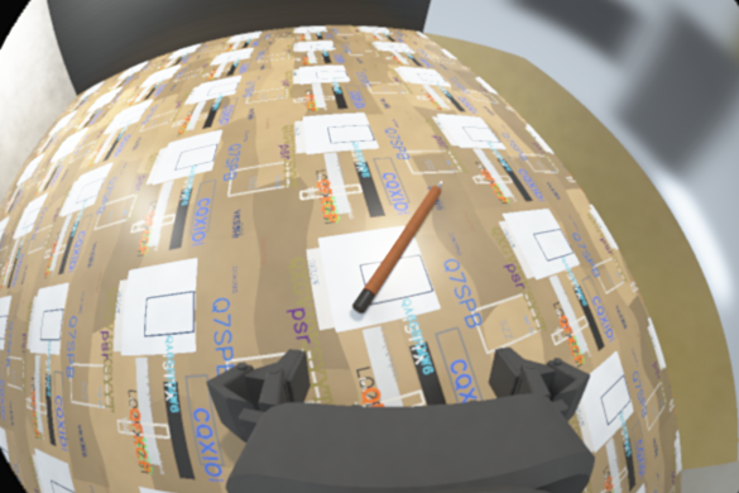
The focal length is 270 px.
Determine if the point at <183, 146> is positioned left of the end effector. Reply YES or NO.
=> YES.
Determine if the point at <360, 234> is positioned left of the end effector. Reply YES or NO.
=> YES.
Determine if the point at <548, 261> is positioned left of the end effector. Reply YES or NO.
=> NO.
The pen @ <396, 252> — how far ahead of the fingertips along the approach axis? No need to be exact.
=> 7 centimeters.
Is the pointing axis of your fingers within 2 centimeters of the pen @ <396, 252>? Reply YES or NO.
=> NO.
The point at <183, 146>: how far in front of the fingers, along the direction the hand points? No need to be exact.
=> 12 centimeters.
